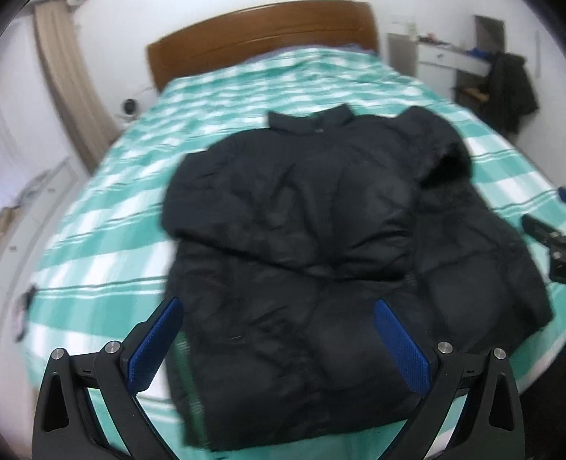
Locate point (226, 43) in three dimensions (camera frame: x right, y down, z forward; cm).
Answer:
(-40.9, -140.6, 124.7)

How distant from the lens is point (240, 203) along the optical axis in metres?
0.285

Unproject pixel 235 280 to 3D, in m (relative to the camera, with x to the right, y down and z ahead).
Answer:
(-0.054, 0.057, 0.251)

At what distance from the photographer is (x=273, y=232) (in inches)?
10.71

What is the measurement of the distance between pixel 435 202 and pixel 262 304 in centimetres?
27.0

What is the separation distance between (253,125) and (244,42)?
1.262m

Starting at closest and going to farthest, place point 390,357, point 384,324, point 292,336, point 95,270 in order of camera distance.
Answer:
point 384,324
point 390,357
point 292,336
point 95,270

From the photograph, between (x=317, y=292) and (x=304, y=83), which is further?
(x=304, y=83)

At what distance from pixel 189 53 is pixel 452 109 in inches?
69.56

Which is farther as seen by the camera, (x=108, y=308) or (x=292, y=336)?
(x=108, y=308)

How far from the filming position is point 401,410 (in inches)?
4.77

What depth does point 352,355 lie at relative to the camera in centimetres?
16.6

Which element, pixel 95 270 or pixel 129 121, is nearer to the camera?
pixel 95 270

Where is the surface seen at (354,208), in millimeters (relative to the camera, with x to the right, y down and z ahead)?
(74, -22, 227)

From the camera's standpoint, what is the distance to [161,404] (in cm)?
17.4

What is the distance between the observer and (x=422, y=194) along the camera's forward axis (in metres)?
0.278

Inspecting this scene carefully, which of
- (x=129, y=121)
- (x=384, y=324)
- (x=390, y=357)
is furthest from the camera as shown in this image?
(x=129, y=121)

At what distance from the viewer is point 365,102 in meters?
0.671

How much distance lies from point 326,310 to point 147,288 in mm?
252

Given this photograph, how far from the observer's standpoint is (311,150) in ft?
1.339

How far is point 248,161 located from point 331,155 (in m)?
0.124

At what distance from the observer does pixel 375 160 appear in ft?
0.999

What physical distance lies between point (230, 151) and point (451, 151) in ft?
1.311
